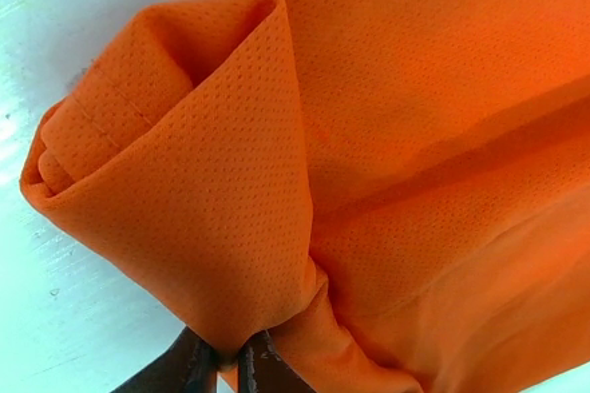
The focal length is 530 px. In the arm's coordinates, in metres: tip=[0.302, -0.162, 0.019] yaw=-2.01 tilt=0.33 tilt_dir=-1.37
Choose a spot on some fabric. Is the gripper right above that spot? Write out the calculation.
Fabric: at (395, 155)
Going straight down, the gripper lands at: (221, 290)
Offset right in the image ≈ 0.048 m
Offset up in the image ≈ 0.041 m
Image right, in the arm's axes = (cos(yaw), sin(yaw)) = (cos(-2.01), sin(-2.01)) = (-0.425, -0.905)
Image up, in the arm's axes = (-sin(yaw), cos(yaw)) = (0.905, -0.425)
Move = offset right × image right + offset up × image up = 0.048 × (-0.425, -0.905) + 0.041 × (0.905, -0.425) = (0.017, -0.061) m
Goal = tip + move = (0.302, -0.162) + (0.017, -0.061) = (0.319, -0.223) m
Distance to move = √(0.017² + (-0.061)²) = 0.063 m
Lined up (within 0.02 m)? 0.063 ≥ 0.02, so no
